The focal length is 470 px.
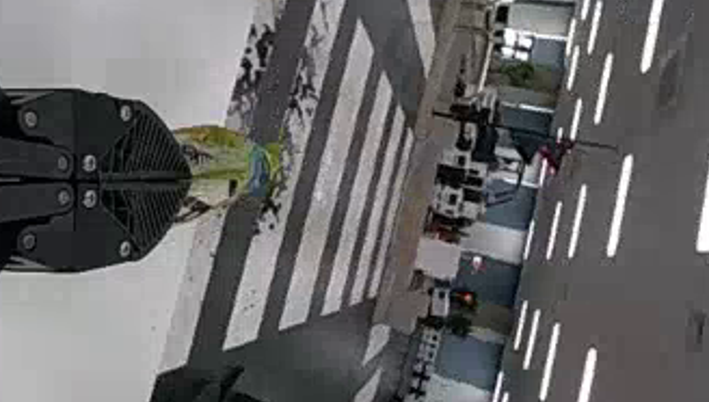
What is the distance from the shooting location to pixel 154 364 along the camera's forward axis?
1.929 ft

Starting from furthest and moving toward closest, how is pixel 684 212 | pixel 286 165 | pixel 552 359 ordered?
pixel 552 359
pixel 684 212
pixel 286 165

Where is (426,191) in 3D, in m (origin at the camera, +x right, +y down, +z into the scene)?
(1.172, -0.169, 7.798)

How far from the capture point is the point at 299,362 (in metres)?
3.737

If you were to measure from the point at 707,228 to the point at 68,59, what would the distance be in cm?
430.1

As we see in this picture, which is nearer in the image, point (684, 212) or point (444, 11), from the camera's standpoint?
point (684, 212)

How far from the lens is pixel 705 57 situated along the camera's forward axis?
4.361 meters

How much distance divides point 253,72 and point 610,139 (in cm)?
656.5

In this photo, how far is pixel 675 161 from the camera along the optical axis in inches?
177.92

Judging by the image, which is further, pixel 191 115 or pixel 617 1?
pixel 617 1

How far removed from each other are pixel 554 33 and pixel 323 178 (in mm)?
13752

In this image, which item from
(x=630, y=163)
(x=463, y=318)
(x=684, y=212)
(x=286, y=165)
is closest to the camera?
(x=286, y=165)

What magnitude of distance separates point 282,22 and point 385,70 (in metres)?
2.160

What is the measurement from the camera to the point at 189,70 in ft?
1.733

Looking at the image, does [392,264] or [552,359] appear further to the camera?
[552,359]

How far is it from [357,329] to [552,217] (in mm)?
7118

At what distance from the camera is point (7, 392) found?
39.6 centimetres

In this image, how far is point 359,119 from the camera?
3874 mm

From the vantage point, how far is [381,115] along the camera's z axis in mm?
4540

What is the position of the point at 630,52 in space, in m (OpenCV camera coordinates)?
(4.094, -2.216, 7.073)

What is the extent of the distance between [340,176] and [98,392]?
3.221m

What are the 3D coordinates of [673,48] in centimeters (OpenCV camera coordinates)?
(344.1, -165.7, 515.5)

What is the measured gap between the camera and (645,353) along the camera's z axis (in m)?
4.315
